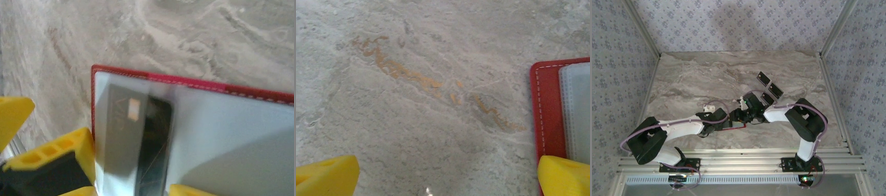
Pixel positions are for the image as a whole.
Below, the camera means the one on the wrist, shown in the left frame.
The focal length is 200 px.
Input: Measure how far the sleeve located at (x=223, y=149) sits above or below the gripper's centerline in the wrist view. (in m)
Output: up by 0.03 meters
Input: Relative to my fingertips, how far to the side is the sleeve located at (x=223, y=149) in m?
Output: right by 0.04 meters
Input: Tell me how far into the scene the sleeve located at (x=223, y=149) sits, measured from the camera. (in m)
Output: roughly 0.08 meters
